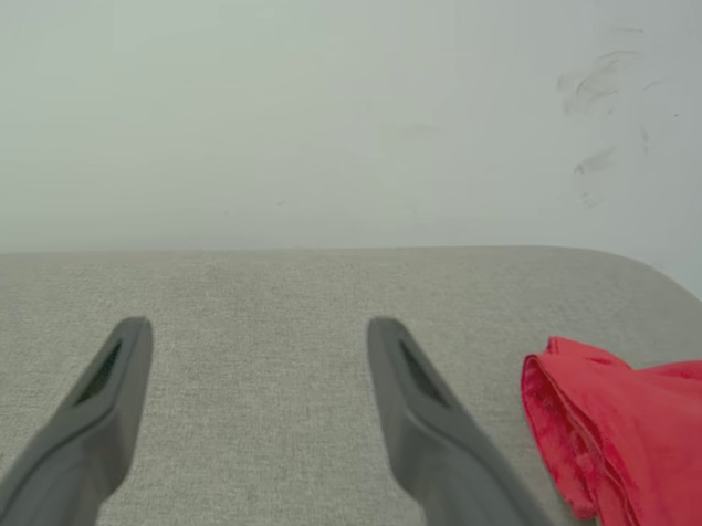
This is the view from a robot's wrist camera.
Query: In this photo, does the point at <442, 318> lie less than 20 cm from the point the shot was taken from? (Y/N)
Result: N.
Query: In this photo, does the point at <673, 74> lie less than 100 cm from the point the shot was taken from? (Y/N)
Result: Y.
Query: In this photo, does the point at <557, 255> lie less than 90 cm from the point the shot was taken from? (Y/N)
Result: Y.
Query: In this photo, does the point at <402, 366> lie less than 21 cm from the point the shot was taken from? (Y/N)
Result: Y.
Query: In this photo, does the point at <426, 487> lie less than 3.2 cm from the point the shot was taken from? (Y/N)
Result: N.
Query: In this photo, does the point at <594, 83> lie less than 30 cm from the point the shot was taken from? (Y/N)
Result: N.
